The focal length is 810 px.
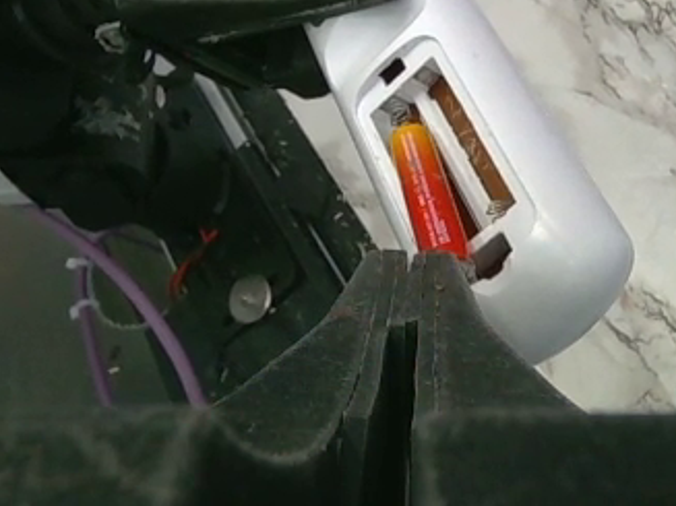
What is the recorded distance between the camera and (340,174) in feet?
1.610

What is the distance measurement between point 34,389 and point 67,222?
0.170m

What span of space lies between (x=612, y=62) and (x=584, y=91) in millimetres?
22

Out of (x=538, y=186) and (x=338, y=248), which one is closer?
(x=538, y=186)

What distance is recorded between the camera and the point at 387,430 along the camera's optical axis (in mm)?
83

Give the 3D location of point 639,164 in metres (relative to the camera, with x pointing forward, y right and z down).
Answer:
(0.393, 0.152, -0.044)

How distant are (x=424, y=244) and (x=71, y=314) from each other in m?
0.456

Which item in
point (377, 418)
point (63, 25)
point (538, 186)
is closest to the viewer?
point (377, 418)

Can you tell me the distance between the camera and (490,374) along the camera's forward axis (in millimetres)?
88

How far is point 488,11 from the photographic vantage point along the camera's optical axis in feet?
1.518

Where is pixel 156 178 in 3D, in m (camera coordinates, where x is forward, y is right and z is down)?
(0.458, -0.098, -0.042)

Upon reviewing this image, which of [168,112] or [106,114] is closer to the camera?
[106,114]

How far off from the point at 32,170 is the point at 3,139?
40 millimetres

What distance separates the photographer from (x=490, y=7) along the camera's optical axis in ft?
1.515

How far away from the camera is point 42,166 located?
41.2 centimetres

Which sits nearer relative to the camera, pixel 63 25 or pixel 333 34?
pixel 333 34

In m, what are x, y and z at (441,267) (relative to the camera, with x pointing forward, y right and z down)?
(0.128, 0.016, 0.002)

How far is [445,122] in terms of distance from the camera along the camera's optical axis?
0.599ft

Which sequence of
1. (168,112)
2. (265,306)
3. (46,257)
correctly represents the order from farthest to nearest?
(46,257) > (168,112) > (265,306)

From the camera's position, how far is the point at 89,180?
425mm

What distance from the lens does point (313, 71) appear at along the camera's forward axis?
0.250 meters

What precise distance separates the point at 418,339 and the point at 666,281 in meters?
0.311

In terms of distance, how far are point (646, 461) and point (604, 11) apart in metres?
0.435
